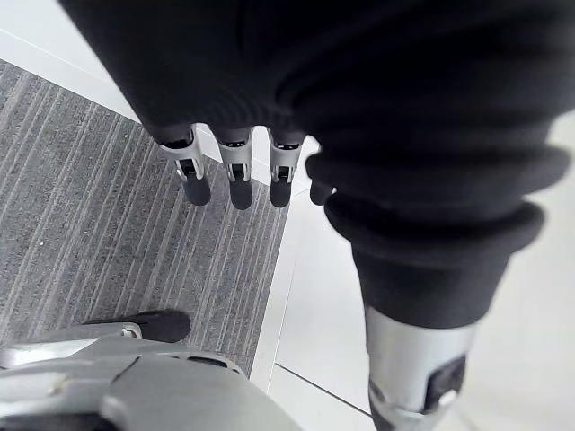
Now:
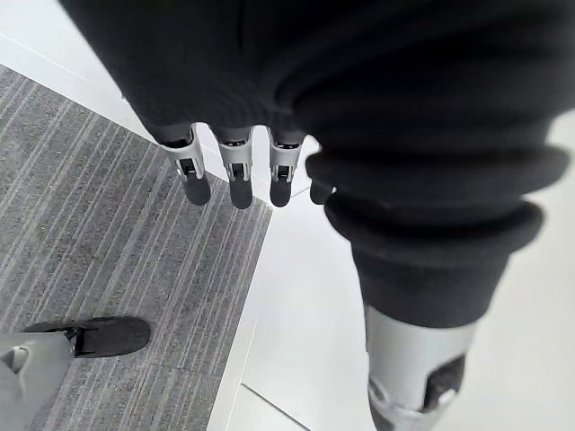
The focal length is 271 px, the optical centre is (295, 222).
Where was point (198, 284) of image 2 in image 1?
[227, 275]
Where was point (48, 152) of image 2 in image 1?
[82, 157]
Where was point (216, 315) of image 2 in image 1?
[245, 303]
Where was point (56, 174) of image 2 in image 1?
[91, 179]
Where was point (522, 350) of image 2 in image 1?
[545, 336]
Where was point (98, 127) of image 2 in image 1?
[124, 129]
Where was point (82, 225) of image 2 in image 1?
[120, 227]
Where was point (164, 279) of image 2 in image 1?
[198, 273]
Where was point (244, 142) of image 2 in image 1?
on the gripper
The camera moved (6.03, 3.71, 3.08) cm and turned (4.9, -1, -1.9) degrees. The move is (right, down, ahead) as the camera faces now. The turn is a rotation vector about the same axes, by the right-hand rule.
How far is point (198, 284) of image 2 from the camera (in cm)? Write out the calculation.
Match in image 1: (227, 275)
Lens distortion: small
With the camera's turn undone = (227, 275) rotated by (-4.9, 1, 1.9) degrees = (229, 297)
Shift in x = 229 - 198 = 31 px
Pixels from centre = 229 - 295 = -66 px
Depth = (focal length · move right - pixels from centre · move ahead) / shift = (271 · 6.03 - (-66) · 3.08) / 31 = (1634.13 - (-203.28)) / 31 = 1837.41 / 31 = 59.3 cm
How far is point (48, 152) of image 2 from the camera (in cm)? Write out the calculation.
Match in image 1: (82, 157)
Lens distortion: small
With the camera's turn undone = (82, 157) rotated by (-4.9, 1, 1.9) degrees = (95, 175)
Shift in x = 95 - 48 = 47 px
Pixels from centre = 95 - 295 = -200 px
Depth = (focal length · move right - pixels from centre · move ahead) / shift = (271 · 6.03 - (-200) · 3.08) / 47 = (1634.13 - (-616)) / 47 = 2250.13 / 47 = 47.9 cm
